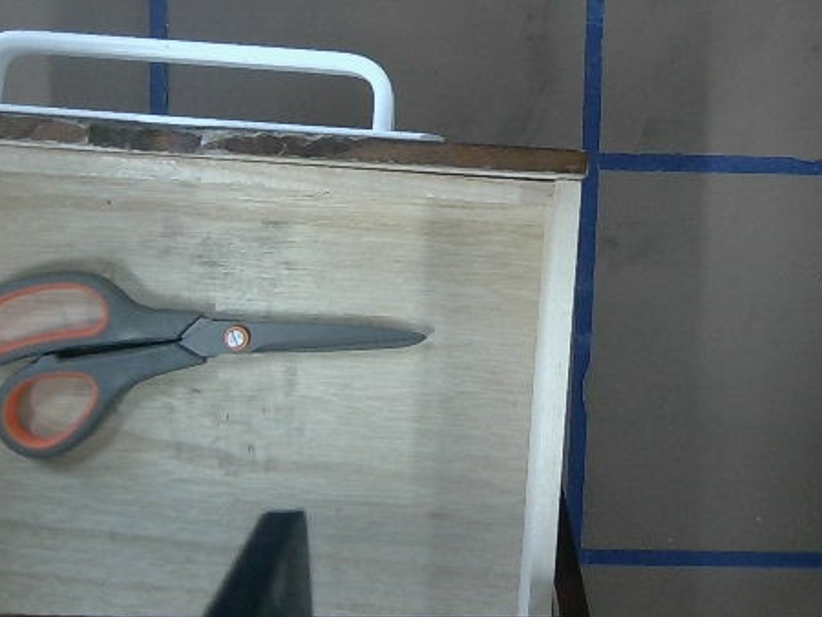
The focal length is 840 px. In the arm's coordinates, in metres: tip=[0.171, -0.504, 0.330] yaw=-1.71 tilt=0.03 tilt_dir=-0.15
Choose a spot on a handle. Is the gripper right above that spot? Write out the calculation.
Handle: pixel (68, 309)
Where the gripper would land: (525, 316)
Error right in the image ≈ -0.197 m
Error up in the image ≈ 0.008 m
Image right, in the arm's axes = (cos(yaw), sin(yaw)) = (cos(-1.71), sin(-1.71)) = (-0.139, -0.990)
Image up, in the arm's axes = (-sin(yaw), cos(yaw)) = (0.990, -0.139)
Move = error right × image right + error up × image up = -0.197 × (-0.139, -0.990) + 0.008 × (0.990, -0.139) = (0.035, 0.194) m
New position = tip + move = (0.171, -0.504) + (0.035, 0.194) = (0.206, -0.310) m
Length of the move = √(0.035² + 0.194²) = 0.197 m
Lined up (within 0.02 m)? 0.197 ≥ 0.02, so no
